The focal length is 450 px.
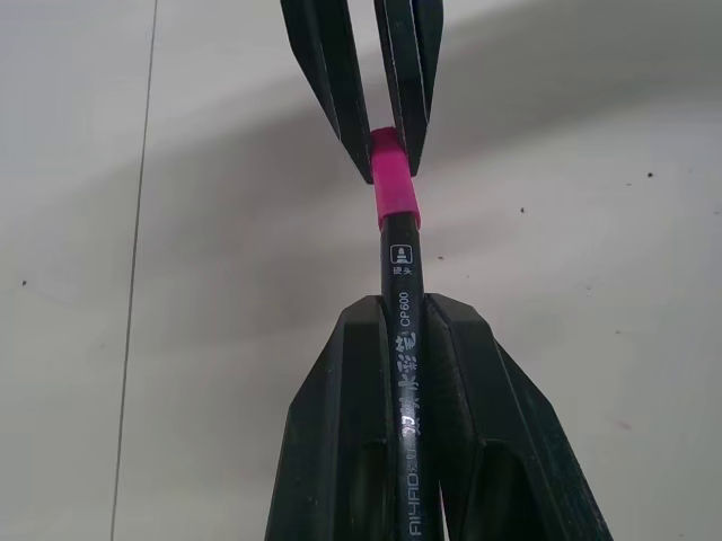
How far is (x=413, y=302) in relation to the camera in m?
0.09

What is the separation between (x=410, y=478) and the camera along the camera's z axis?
0.228 feet

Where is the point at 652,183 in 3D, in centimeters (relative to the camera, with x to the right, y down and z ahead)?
(11.8, -3.6, 17.8)

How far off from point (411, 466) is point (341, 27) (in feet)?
0.30

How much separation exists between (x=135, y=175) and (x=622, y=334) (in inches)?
10.05

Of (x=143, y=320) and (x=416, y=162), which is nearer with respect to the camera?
(x=416, y=162)

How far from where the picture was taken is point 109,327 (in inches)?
8.71

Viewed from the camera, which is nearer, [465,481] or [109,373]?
[465,481]

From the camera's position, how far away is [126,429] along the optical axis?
198mm

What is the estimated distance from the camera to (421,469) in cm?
7.0

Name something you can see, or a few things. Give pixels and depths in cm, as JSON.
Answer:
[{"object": "black marker", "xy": [403, 272], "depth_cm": 9.0}]

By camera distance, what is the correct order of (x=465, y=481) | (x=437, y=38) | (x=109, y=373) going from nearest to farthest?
(x=465, y=481) < (x=437, y=38) < (x=109, y=373)

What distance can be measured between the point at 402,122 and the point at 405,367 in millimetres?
62

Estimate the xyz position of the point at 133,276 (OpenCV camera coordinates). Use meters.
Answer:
(-0.117, 0.002, 0.228)

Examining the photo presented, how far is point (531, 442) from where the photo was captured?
0.193ft

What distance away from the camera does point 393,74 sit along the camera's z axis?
10.2cm

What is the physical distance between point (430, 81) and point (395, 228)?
0.04 metres

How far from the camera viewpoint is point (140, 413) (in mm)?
199
